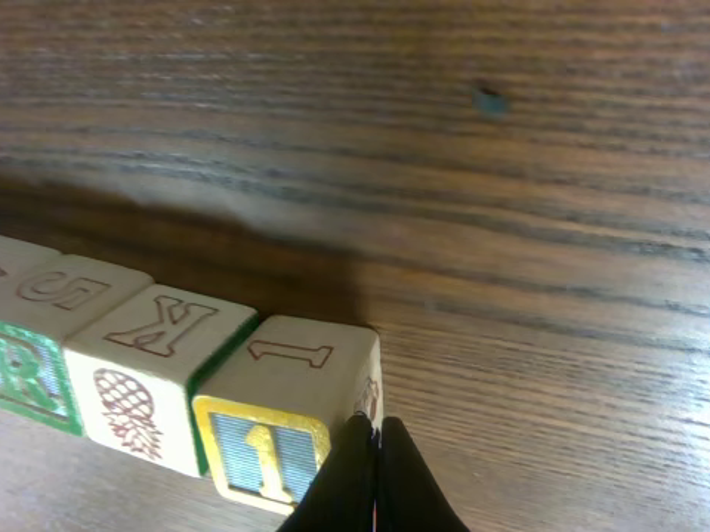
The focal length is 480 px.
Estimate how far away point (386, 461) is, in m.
0.073
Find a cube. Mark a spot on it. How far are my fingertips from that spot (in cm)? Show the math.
Where the fingertips would meet: pixel (371, 440), depth ~ 9.5 cm
Cube: pixel (280, 398), depth ~ 9.1 cm
Forward = object depth - fingertip depth = 9.1 - 9.5 = -0.4 cm
Right of the fingertips ~ -1.7 cm
Down from the fingertips ~ -0.9 cm
Total distance = sqrt(forward**2 + right**2 + down**2) = sqrt((-0.4)**2 + (-1.7)**2 + (-0.9)**2) = 2.0 cm
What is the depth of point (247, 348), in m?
0.104
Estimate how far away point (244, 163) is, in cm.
10.3
